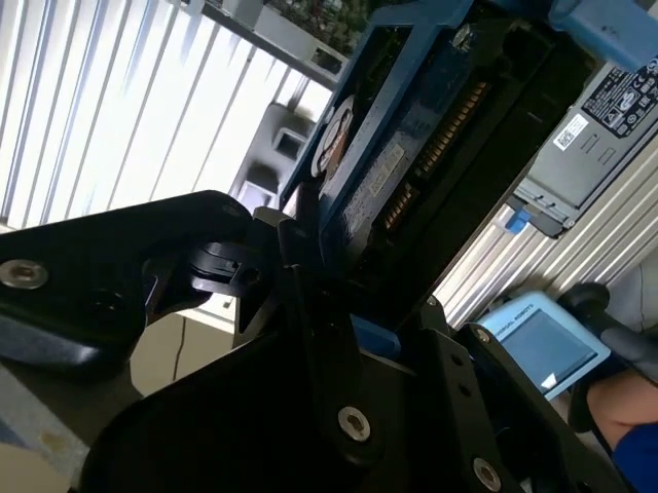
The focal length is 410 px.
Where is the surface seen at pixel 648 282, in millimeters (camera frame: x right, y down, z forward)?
(637, 77, 799)

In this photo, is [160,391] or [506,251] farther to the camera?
[506,251]

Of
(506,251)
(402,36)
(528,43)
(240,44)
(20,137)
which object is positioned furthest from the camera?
(506,251)

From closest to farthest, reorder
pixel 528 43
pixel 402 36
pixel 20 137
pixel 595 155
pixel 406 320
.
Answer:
pixel 528 43
pixel 406 320
pixel 402 36
pixel 595 155
pixel 20 137

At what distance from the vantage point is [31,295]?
0.213 ft

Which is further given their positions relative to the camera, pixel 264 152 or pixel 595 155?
pixel 264 152

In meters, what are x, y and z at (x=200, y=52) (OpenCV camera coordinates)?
(-0.127, -0.193, 0.407)

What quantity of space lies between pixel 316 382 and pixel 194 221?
0.167 feet

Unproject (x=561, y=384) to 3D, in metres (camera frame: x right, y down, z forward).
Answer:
(0.373, 0.224, 0.642)

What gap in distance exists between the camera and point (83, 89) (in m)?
0.417

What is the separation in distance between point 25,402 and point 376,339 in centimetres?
7.3

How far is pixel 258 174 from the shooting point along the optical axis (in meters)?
0.457

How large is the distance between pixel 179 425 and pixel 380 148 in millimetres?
90

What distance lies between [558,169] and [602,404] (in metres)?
0.655

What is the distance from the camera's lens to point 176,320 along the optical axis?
56.9cm

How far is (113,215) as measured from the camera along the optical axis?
8.8cm

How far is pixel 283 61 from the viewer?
0.404 meters

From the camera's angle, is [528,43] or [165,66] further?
[165,66]

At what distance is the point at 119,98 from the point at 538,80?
443 mm

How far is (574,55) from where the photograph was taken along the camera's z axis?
3.29 inches

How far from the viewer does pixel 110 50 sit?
1.314 ft

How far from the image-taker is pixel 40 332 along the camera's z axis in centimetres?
6.2

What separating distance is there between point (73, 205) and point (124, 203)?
6.1 centimetres
